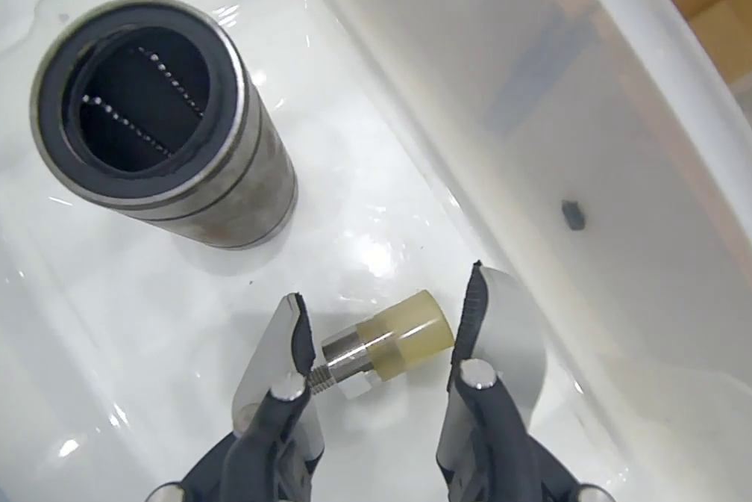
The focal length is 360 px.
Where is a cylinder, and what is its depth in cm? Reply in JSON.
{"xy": [149, 116], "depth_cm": 10.5}
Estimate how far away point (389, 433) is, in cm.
15.2
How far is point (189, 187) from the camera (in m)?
0.079
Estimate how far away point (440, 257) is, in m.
0.153
